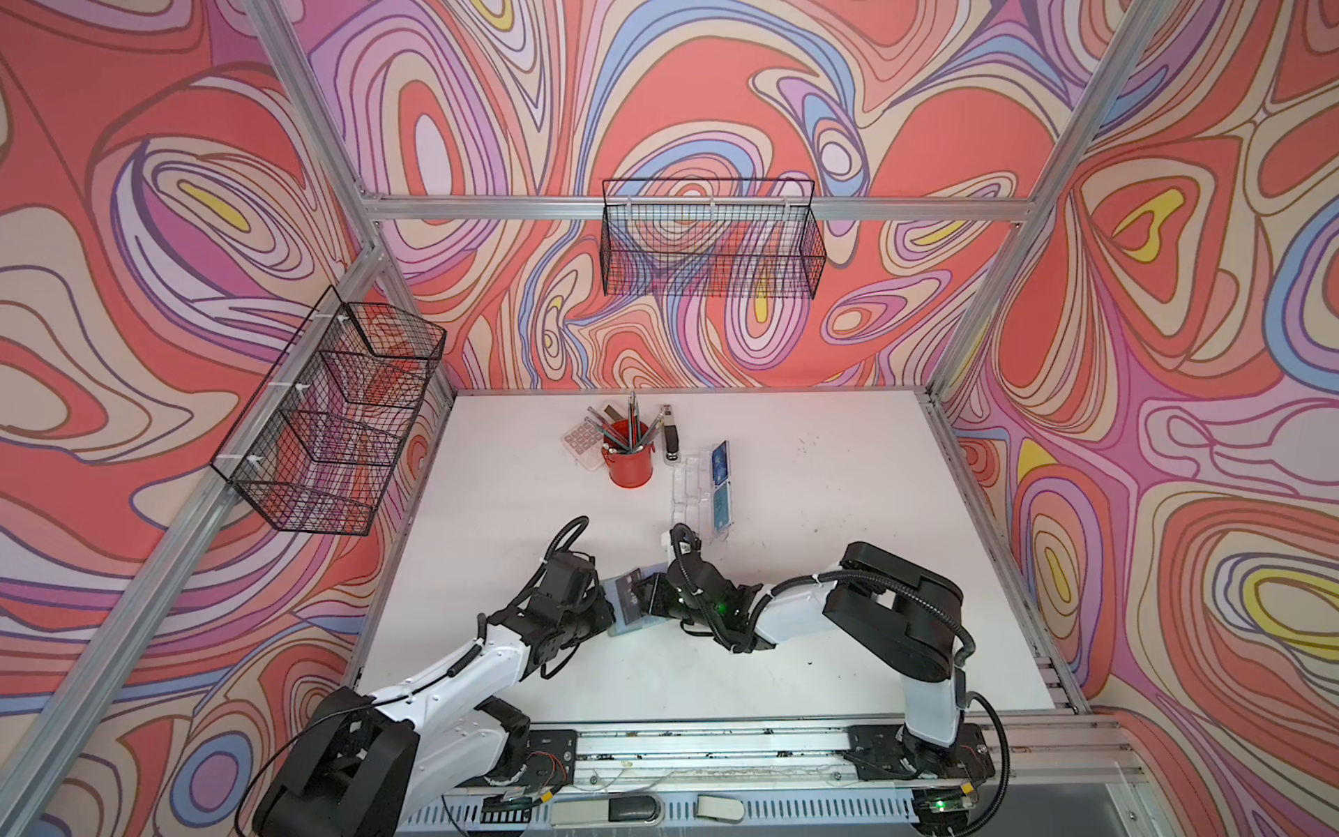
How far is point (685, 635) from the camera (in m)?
0.789
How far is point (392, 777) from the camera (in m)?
0.410
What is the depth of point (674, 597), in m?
0.794
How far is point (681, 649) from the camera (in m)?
0.852
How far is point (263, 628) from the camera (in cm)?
70.1
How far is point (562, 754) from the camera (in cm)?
73.9
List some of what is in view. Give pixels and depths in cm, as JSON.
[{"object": "aluminium base rail", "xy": [589, 776], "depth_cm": 72.8}, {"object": "pink calculator", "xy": [585, 439], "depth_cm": 112.4}, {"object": "red pen cup", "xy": [628, 448], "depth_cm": 104.2}]
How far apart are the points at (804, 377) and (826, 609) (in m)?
0.837
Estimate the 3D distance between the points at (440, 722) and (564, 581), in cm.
22.5
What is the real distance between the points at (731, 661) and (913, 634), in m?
0.405
